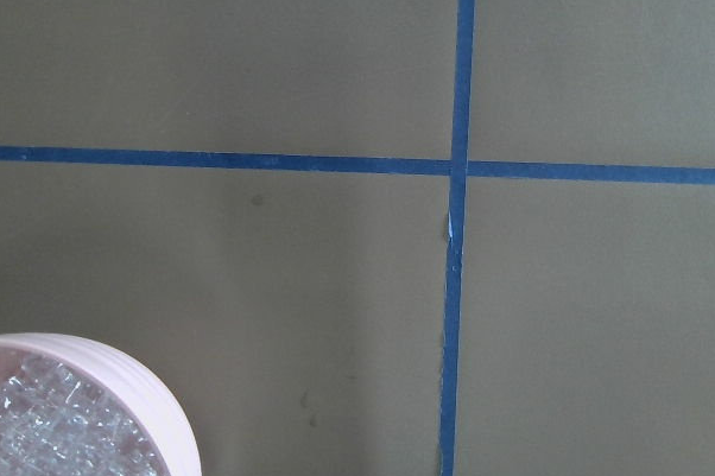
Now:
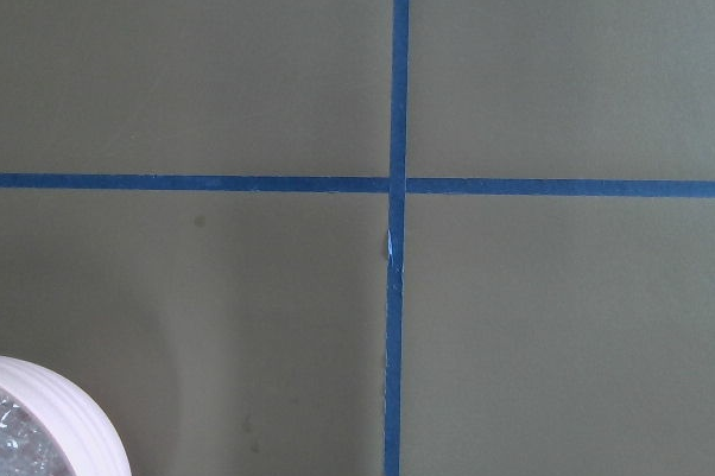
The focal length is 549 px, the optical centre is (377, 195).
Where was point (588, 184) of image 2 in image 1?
[649, 171]
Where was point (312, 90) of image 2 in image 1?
[374, 70]
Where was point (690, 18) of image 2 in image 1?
out of view
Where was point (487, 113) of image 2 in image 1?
[551, 97]
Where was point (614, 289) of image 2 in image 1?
[670, 274]
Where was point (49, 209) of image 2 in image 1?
[101, 185]
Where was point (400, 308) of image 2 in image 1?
[459, 289]
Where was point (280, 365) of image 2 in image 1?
[339, 343]
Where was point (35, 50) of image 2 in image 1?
[83, 20]
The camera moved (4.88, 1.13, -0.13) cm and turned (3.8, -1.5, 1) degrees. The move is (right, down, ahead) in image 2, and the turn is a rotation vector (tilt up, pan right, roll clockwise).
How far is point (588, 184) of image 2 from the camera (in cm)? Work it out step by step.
In image 1: (649, 171)
Lens distortion: small
Corrected for the turn = (649, 171) rotated by (-3.8, 1.5, -1) degrees = (667, 202)
Disparity in x = 667 - 588 = 79 px
Pixels from centre = 667 - 377 = 290 px
Depth = (focal length * move right - pixels from centre * move ahead) / disparity = (549 * 4.88 - 290 * (-0.13)) / 79 = (2679.12 - (-37.7)) / 79 = 2716.82 / 79 = 34.4 cm
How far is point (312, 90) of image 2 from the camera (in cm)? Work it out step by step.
In image 1: (374, 70)
Lens distortion: small
Corrected for the turn = (374, 70) rotated by (-3.8, 1.5, -1) degrees = (386, 108)
Disparity in x = 386 - 312 = 74 px
Pixels from centre = 386 - 377 = 9 px
Depth = (focal length * move right - pixels from centre * move ahead) / disparity = (549 * 4.88 - 9 * (-0.13)) / 74 = (2679.12 - (-1.17)) / 74 = 2680.29 / 74 = 36.2 cm
